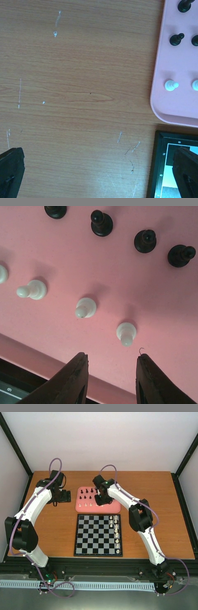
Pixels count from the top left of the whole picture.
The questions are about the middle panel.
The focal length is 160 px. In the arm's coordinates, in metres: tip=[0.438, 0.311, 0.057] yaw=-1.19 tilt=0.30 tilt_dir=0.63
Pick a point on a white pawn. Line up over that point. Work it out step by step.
White pawn: at (126, 332)
Where the gripper would land: (117, 338)
Gap right in the picture ≈ 0.007 m
Gap up in the picture ≈ 0.010 m
Picture right, in the arm's axes = (cos(yaw), sin(yaw)) = (cos(-1.19), sin(-1.19)) = (0.372, -0.928)
Picture up, in the arm's axes = (-sin(yaw), cos(yaw)) = (0.928, 0.372)
Move = gap right * picture right + gap up * picture up = 0.007 * (0.372, -0.928) + 0.010 * (0.928, 0.372) = (0.012, -0.003) m
New position = tip + move = (0.438, 0.311) + (0.012, -0.003) = (0.450, 0.308) m
Distance to move = sqrt(0.012^2 + (-0.003)^2) = 0.012 m
Already lined up (within 0.02 m)? 0.012 < 0.02, so yes
